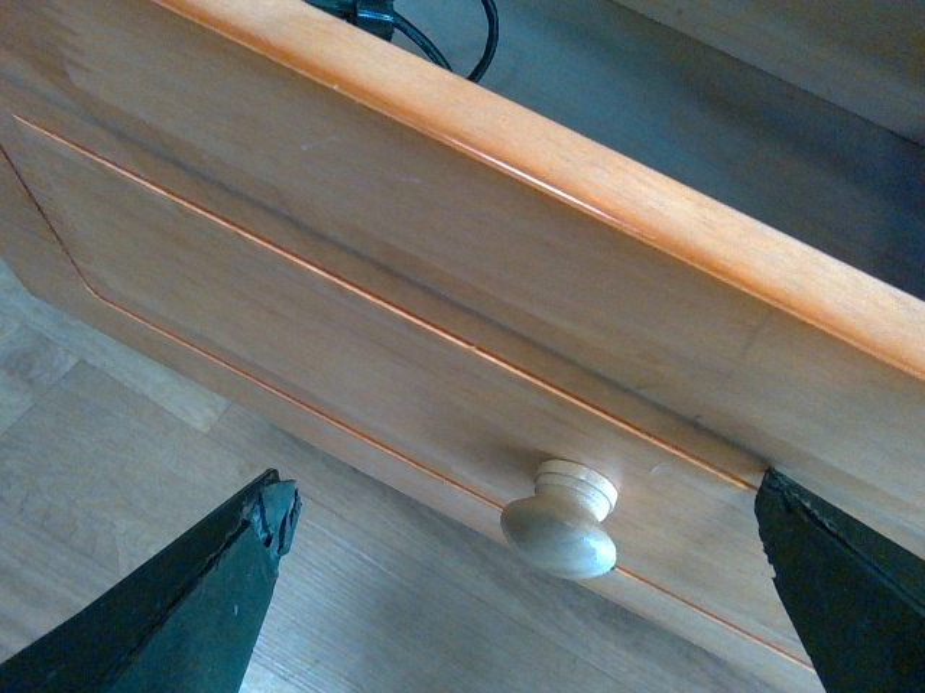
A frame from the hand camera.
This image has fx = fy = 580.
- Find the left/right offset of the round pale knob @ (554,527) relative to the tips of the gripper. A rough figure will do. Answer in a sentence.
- Compared with the fingertips, the round pale knob @ (554,527) sits off to the side by 10mm to the right.
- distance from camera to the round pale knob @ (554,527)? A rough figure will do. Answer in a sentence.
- The range from the camera to the round pale knob @ (554,527) is 110mm.
